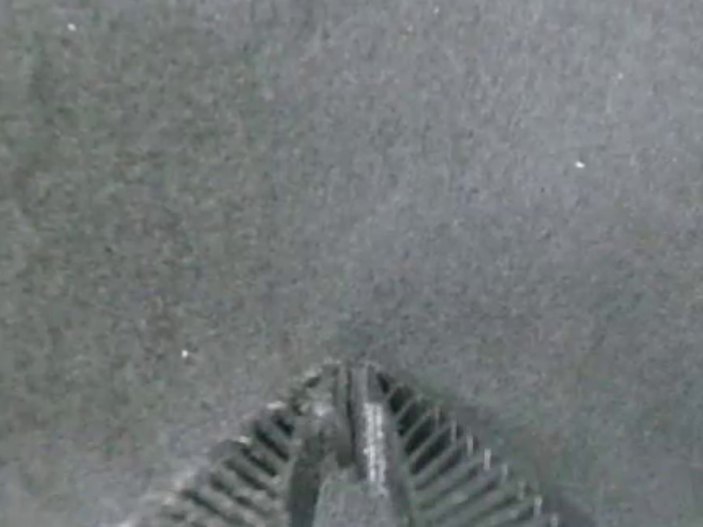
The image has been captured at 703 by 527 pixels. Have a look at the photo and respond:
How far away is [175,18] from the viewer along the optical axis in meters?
0.115

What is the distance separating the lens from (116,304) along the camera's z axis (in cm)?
12.3

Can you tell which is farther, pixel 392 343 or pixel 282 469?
pixel 392 343

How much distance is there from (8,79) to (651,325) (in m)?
0.109

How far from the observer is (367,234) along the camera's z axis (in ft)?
0.393

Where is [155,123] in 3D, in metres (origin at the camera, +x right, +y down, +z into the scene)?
(-0.030, -0.022, 0.118)

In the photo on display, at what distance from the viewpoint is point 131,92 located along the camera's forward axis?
11.7 cm

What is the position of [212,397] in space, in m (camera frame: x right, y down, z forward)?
(-0.023, 0.022, 0.125)

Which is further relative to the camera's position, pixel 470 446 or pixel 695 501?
pixel 695 501

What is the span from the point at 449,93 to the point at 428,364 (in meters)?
0.044

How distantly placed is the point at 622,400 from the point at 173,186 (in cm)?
8.2

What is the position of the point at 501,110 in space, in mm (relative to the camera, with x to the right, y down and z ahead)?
(24, -24, 116)

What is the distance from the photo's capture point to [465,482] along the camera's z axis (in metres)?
0.095

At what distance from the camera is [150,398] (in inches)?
4.95

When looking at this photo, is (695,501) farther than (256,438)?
Yes

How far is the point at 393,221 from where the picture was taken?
4.70 inches

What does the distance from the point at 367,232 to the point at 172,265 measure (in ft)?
0.104

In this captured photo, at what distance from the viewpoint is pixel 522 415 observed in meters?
0.125

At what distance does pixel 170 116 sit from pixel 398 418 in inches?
2.28

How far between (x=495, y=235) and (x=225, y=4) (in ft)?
0.178

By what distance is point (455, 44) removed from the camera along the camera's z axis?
0.114 meters
